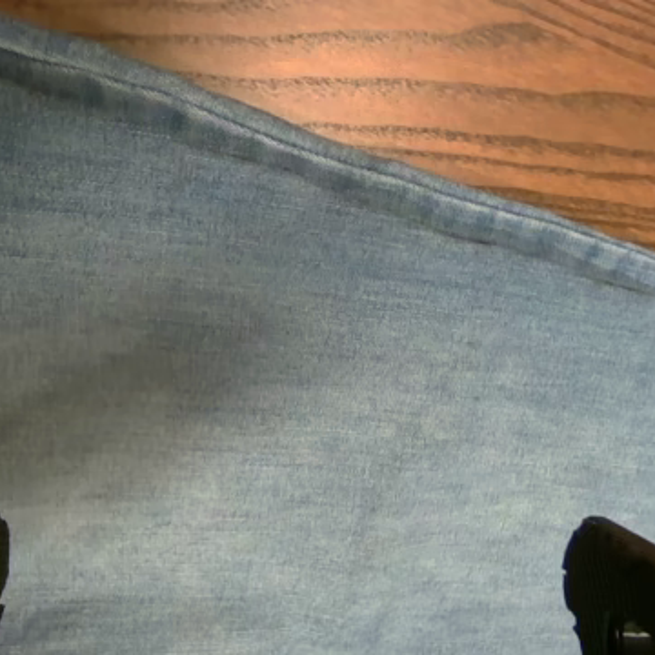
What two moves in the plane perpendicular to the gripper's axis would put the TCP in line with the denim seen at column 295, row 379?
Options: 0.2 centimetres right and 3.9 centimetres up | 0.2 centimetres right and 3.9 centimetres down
0.2 centimetres right and 3.9 centimetres down
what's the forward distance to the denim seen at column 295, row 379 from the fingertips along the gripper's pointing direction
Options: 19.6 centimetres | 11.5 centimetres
11.5 centimetres
